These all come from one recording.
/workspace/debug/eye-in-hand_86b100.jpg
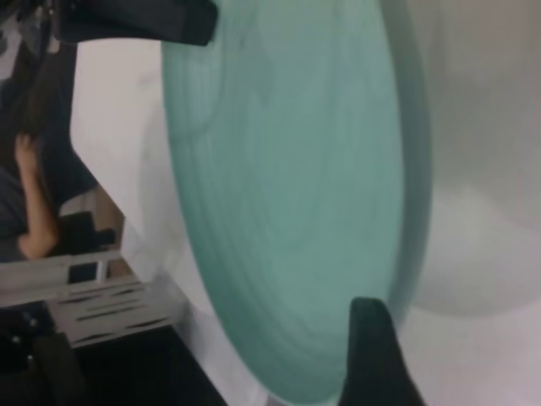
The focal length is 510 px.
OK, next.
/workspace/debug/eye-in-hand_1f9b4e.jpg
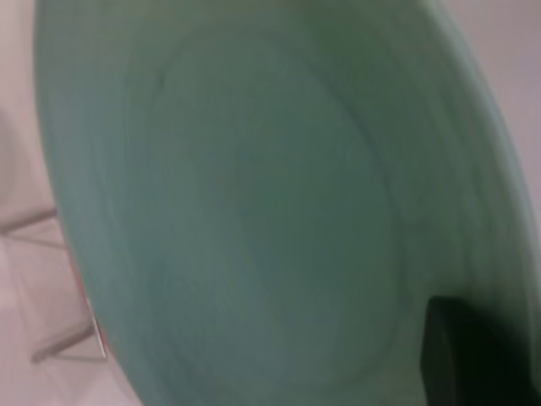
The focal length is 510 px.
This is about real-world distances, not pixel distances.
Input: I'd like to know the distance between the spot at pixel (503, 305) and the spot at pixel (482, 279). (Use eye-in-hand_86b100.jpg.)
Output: 16 millimetres
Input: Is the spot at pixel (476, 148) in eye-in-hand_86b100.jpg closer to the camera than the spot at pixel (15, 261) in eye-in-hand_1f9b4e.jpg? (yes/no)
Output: yes
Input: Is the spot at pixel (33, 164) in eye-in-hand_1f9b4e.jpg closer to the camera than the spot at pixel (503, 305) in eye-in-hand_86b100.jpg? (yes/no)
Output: no
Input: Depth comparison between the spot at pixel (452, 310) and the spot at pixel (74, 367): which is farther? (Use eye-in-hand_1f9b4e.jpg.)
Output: the spot at pixel (74, 367)
